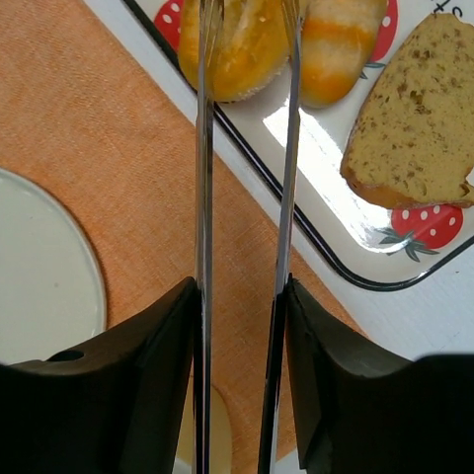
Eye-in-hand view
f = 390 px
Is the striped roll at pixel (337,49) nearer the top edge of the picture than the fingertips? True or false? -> true
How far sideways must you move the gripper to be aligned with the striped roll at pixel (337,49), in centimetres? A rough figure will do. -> right by 5 cm
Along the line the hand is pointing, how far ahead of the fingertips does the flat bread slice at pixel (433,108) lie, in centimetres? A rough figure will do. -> 13 cm
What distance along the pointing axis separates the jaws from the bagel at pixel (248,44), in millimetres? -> 135 mm
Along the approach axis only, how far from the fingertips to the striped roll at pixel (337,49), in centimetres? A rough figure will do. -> 15 cm
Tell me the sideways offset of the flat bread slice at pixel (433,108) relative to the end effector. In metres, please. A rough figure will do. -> right by 0.11 m
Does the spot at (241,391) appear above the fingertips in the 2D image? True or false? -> false
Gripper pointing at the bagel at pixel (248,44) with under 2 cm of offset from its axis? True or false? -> false
